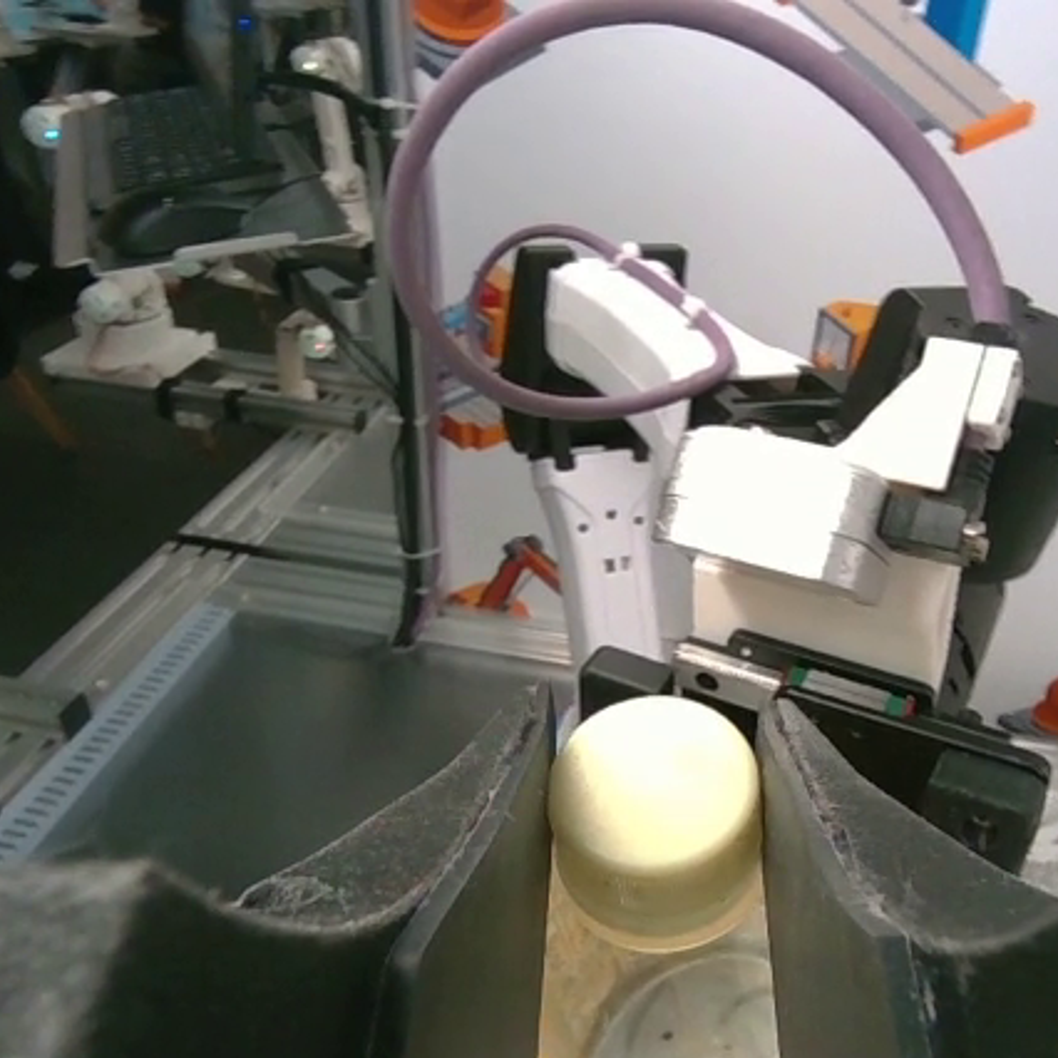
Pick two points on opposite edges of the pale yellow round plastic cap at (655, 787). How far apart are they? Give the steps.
True span ~ 3.5 cm
Endpoints: (655, 696), (655, 949)
Span in the image = 949 - 696 = 253 px
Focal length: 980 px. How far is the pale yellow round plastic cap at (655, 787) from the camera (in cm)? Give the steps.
Depth = focal length * true span / span in the image = 980 * 3.5 / 253 = 13.6 cm
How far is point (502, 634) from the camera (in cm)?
93.1
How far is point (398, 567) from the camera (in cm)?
101.1
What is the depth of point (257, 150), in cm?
76.1
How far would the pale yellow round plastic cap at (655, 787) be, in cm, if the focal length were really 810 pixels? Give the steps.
Depth = focal length * true span / span in the image = 810 * 3.5 / 253 = 11.2 cm
